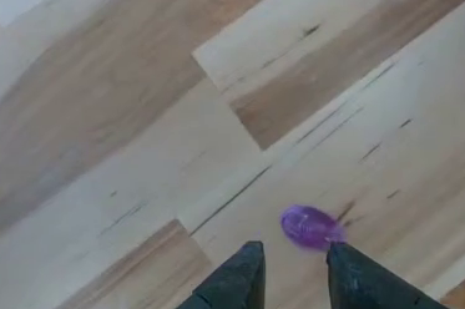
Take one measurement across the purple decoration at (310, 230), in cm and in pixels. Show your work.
Physical span: about 1.4 cm
Opposite edges: (303, 246), (321, 211)
Apparent span = sqrt((321 - 303)^2 + (246 - 211)^2) = 39 px
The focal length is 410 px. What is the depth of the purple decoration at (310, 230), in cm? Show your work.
Depth = focal length * physical span / apparent span = 410 * 1.4 / 39 = 14.7 cm
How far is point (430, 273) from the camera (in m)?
0.157
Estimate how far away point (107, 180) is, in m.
0.143
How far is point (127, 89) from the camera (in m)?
0.142
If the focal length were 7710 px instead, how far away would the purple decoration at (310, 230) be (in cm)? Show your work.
Depth = focal length * physical span / apparent span = 7710 * 1.4 / 39 = 276.8 cm
